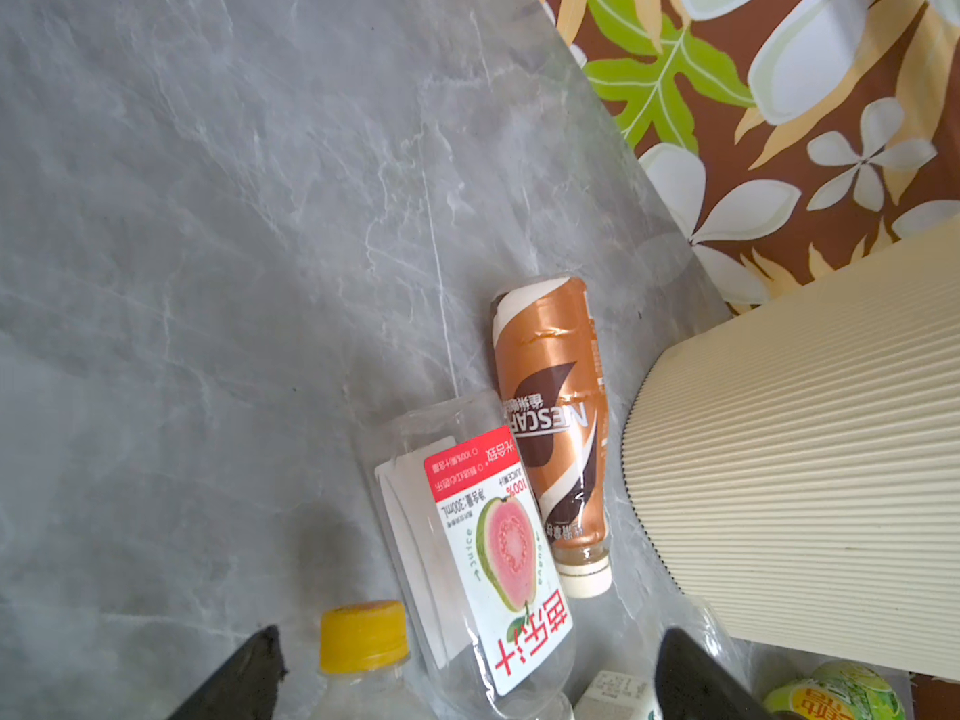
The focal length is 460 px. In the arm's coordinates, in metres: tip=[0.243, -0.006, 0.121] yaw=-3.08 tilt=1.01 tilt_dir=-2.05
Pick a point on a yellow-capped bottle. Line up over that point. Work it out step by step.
Yellow-capped bottle: pixel (366, 637)
Going straight down, the gripper lands at: (322, 628)
Error right in the picture ≈ 0.012 m
Error up in the picture ≈ -0.003 m
Picture right, in the arm's axes = (cos(yaw), sin(yaw)) = (cos(-3.08), sin(-3.08)) = (-0.998, -0.062)
Picture up, in the arm's axes = (-sin(yaw), cos(yaw)) = (0.062, -0.998)
Move = error right * picture right + error up * picture up = 0.012 * (-0.998, -0.062) + (-0.003) * (0.062, -0.998) = (-0.012, 0.002) m
Target = tip + move = (0.243, -0.006) + (-0.012, 0.002) = (0.231, -0.004) m
Length of the move = sqrt((-0.012)^2 + 0.002^2) = 0.012 m
Already lined up (within 0.02 m)? 0.012 < 0.02, so yes
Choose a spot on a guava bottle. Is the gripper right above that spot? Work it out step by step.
Guava bottle: pixel (488, 555)
Going straight down, the gripper lands at: (322, 628)
Error right in the picture ≈ 0.062 m
Error up in the picture ≈ 0.023 m
Picture right, in the arm's axes = (cos(yaw), sin(yaw)) = (cos(-3.08), sin(-3.08)) = (-0.998, -0.062)
Picture up, in the arm's axes = (-sin(yaw), cos(yaw)) = (0.062, -0.998)
Move = error right * picture right + error up * picture up = 0.062 * (-0.998, -0.062) + 0.023 * (0.062, -0.998) = (-0.060, -0.027) m
Target = tip + move = (0.243, -0.006) + (-0.060, -0.027) = (0.183, -0.033) m
Length of the move = sqrt((-0.060)^2 + (-0.027)^2) = 0.066 m
Lined up (within 0.02 m)? 0.066 >= 0.02, so no
